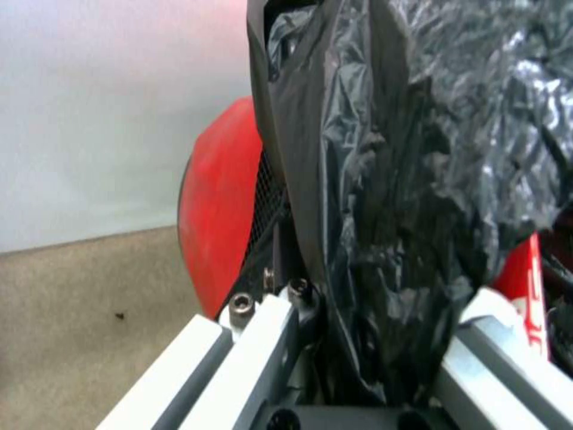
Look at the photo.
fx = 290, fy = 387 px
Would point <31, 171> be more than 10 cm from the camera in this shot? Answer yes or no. yes
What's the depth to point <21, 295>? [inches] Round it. Maybe 15 in.
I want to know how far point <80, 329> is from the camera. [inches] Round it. I'd say 16 in.
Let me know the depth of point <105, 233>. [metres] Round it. Around 0.44 m.
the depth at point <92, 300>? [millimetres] Its depth is about 419 mm.
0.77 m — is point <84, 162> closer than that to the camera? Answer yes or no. yes
